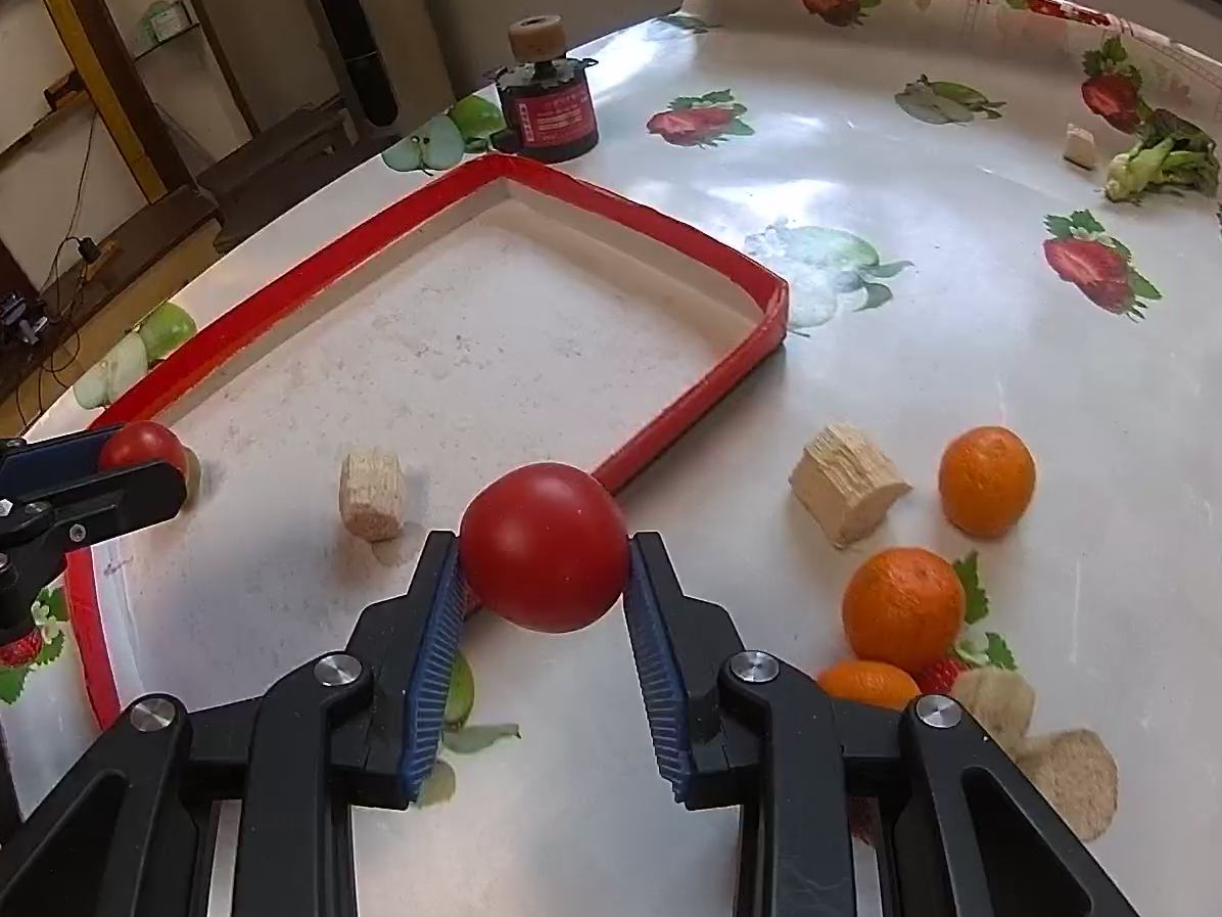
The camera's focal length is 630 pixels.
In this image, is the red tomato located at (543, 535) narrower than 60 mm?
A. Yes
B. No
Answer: A
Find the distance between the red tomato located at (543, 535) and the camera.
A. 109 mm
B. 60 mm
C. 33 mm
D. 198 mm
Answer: A
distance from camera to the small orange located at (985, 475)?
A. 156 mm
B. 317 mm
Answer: A
